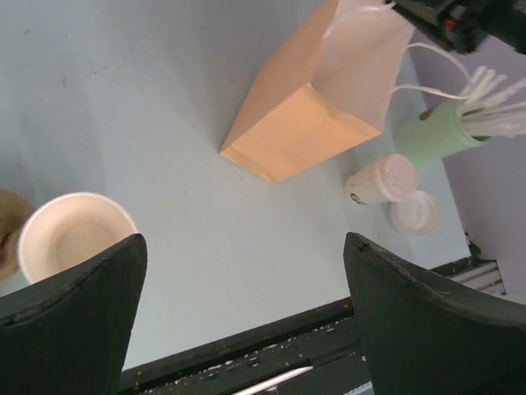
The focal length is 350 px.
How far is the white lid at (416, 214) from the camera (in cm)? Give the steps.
True size ≈ 9.9 cm
Edge pixels: (394, 226), (435, 205)
Size in pixels = √((435 − 394)² + (226 − 205)²) = 46 px
Distance = focal length × true size / size in pixels = 350 × 9.9 / 46 = 75.3 cm
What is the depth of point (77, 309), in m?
0.089
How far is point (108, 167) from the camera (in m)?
0.540
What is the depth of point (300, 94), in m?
0.399
